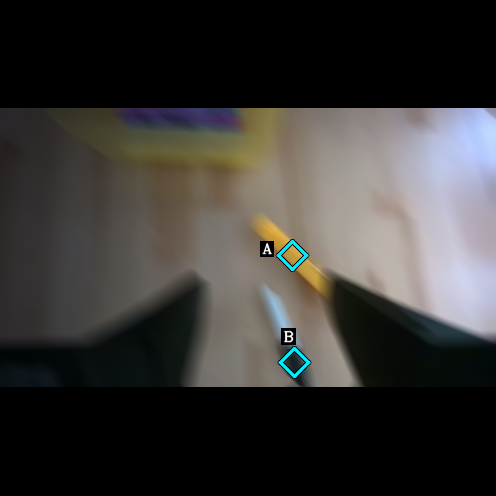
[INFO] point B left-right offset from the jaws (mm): 30 to the right
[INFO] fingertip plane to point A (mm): 119
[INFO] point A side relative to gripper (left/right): right
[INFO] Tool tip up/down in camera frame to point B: down
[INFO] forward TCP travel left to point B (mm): 69
